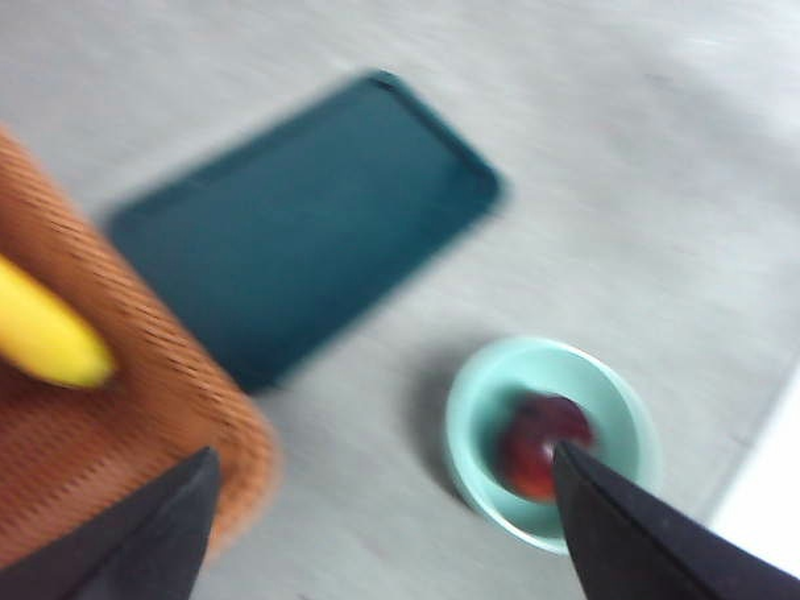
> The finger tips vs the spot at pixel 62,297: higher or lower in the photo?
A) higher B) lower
B
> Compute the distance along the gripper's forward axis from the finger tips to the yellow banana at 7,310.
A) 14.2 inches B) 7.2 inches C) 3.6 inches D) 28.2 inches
B
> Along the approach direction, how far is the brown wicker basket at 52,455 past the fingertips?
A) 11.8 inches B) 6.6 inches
B
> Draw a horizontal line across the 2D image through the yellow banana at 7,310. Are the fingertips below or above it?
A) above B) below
B
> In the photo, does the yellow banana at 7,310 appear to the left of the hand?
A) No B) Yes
B
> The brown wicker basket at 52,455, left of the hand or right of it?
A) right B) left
B
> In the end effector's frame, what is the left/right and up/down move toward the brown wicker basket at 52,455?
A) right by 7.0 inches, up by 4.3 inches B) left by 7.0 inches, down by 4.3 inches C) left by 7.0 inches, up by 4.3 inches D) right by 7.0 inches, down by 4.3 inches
B
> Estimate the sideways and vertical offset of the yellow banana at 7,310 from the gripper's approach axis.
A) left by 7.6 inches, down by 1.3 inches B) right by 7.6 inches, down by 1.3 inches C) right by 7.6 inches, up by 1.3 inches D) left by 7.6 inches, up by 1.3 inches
A
